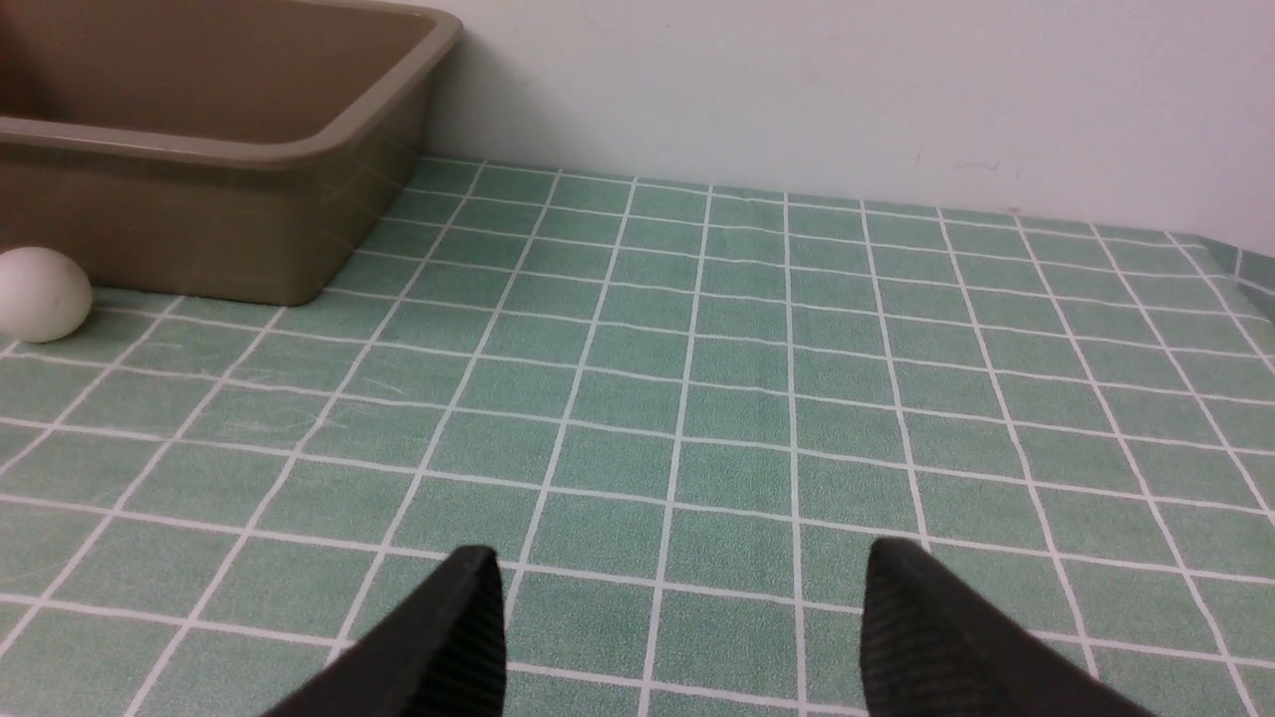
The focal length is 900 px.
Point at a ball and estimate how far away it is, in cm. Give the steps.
Pixel: (46, 292)
Opposite edges: (46, 249), (46, 342)
Span in pixels = 342 - 249 = 93 px
Physical span: about 3.9 cm
Distance = focal length * physical span / span in pixels = 900 * 3.9 / 93 = 37.7 cm
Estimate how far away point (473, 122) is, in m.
0.566
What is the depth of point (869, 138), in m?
0.553
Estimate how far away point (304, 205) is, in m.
0.387
